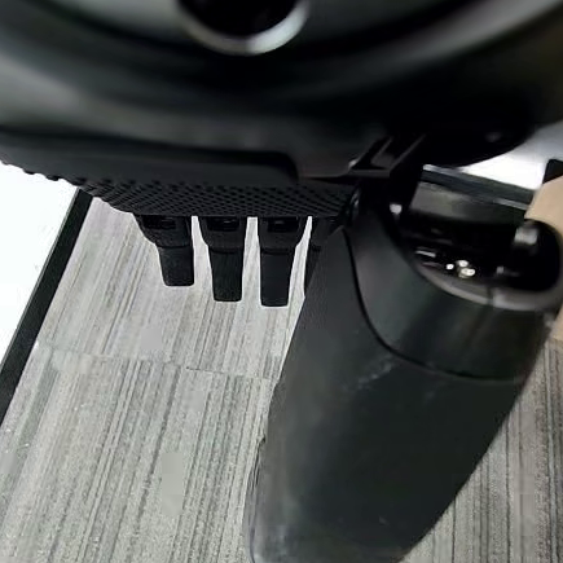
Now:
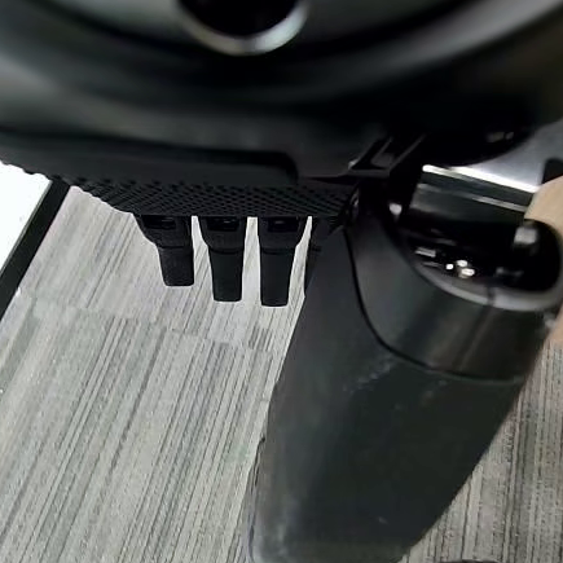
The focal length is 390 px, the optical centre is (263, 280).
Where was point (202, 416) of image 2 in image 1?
[224, 453]
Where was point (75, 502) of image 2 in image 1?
[106, 553]
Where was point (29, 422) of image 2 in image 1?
[55, 474]
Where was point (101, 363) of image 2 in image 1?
[120, 408]
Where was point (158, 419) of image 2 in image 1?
[181, 461]
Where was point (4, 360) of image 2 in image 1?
[28, 413]
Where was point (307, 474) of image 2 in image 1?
on the gripper
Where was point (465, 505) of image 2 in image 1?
[505, 526]
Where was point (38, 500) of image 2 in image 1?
[70, 553]
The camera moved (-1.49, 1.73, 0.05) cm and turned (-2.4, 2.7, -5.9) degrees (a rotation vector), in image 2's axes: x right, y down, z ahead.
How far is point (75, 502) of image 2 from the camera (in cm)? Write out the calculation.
Same point in image 1: (106, 553)
Lens distortion: small
Corrected for the turn = (106, 553) rotated by (2.4, -2.7, 5.9) degrees = (62, 517)
Parallax in y = 517 - 502 = 15 px
Pixels from centre = 517 - 280 = 237 px
Depth = (focal length * move down - pixels from centre * move ahead) / parallax = (390 * 1.73 - 237 * 0.05) / 15 = (674.7 - 11.85) / 15 = 662.85 / 15 = 44.2 cm
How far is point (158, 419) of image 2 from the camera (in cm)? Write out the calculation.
Same point in image 1: (181, 461)
Lens distortion: small
Corrected for the turn = (181, 461) rotated by (2.4, -2.7, 5.9) degrees = (146, 433)
Parallax in y = 433 - 419 = 14 px
Pixels from centre = 433 - 280 = 153 px
Depth = (focal length * move down - pixels from centre * move ahead) / parallax = (390 * 1.73 - 153 * 0.05) / 14 = (674.7 - 7.65) / 14 = 667.05 / 14 = 47.6 cm
